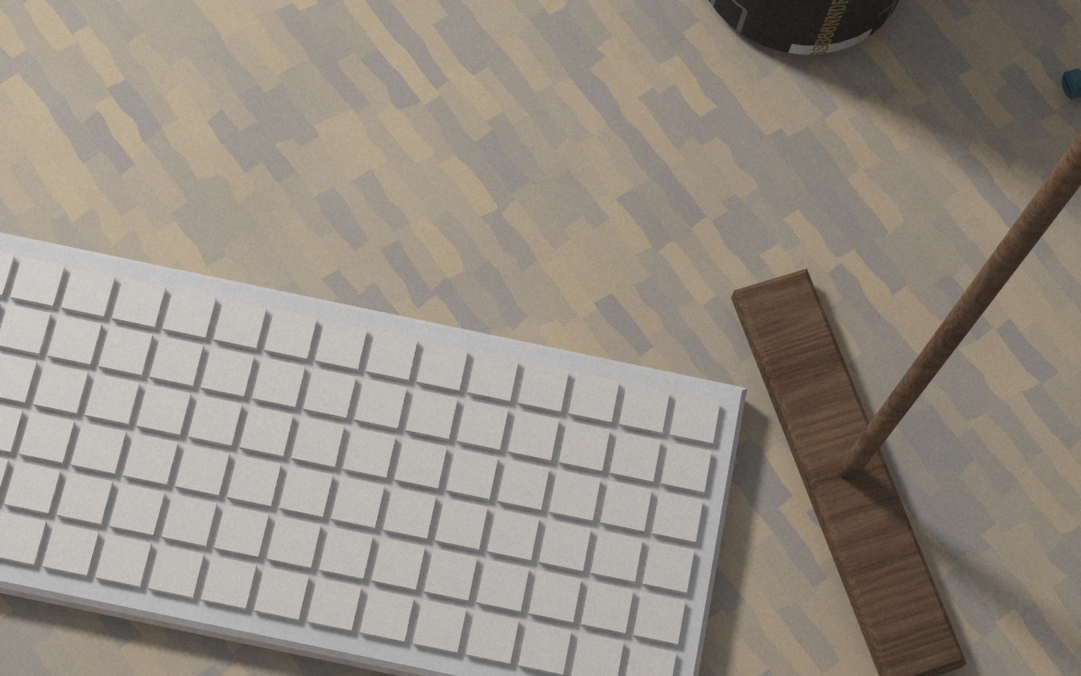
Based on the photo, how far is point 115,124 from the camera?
0.84 metres

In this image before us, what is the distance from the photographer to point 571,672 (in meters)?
0.77

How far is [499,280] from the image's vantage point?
83.5cm

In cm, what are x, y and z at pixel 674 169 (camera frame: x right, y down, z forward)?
(5.2, -6.6, 85.6)

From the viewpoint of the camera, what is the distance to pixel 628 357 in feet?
2.72

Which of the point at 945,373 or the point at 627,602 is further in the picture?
the point at 945,373

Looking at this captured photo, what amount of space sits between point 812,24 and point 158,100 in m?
0.26

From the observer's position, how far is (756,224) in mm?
851

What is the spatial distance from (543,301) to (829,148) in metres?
0.13

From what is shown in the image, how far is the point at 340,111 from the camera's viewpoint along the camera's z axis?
2.802 feet

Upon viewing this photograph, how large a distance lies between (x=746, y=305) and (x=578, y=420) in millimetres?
80

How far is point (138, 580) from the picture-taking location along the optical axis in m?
0.77

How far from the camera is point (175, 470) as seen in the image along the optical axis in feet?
2.58

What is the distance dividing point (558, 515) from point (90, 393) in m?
0.17

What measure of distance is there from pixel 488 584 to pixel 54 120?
0.819 feet

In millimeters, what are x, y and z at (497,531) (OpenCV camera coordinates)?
(-15, 70, 785)

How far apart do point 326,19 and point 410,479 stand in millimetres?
197

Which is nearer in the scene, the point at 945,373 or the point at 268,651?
the point at 268,651

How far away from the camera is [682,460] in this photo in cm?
79.9

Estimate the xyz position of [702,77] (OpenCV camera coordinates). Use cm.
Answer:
(6.4, -10.4, 87.1)
